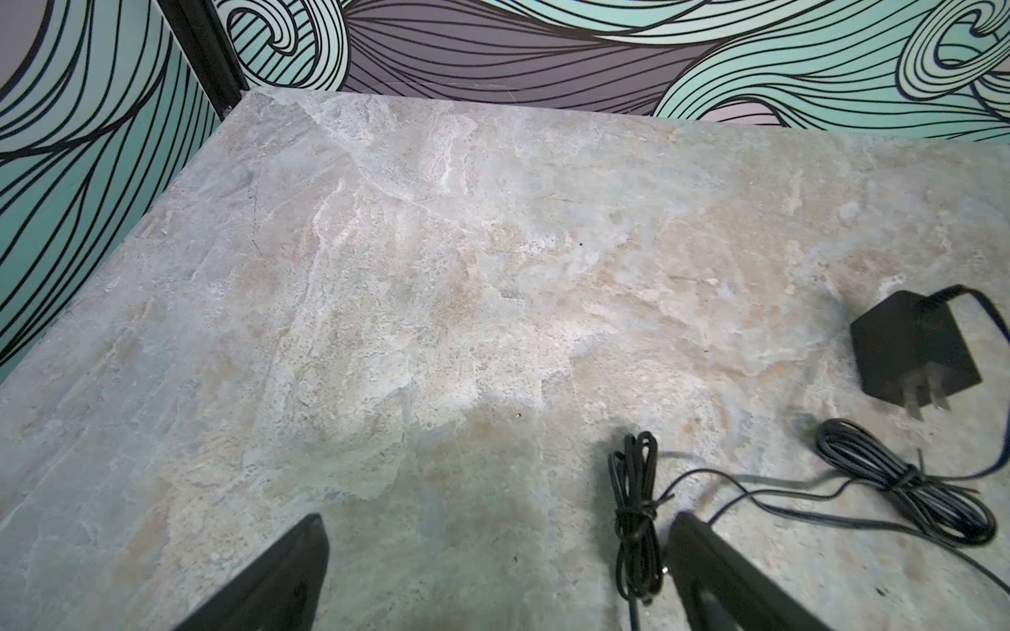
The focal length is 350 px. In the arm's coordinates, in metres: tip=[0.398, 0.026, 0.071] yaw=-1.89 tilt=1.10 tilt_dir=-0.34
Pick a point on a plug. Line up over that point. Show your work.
Plug: pixel (913, 358)
Spot straight below the gripper: (487, 556)
Offset right in the picture ≈ 0.215 m
Offset up in the picture ≈ 0.077 m
Picture right, in the arm's axes = (cos(yaw), sin(yaw)) = (cos(-1.89), sin(-1.89)) = (-0.314, -0.949)
Picture up, in the arm's axes = (-sin(yaw), cos(yaw)) = (0.949, -0.314)
Move = offset right × picture right + offset up × picture up = 0.215 × (-0.314, -0.949) + 0.077 × (0.949, -0.314) = (0.006, -0.228) m
Target = tip + move = (0.398, 0.026) + (0.006, -0.228) = (0.404, -0.202) m
Length of the move = √(0.006² + (-0.228)²) = 0.228 m
Lined up before moving (within 0.02 m)? 0.228 ≥ 0.02, so no
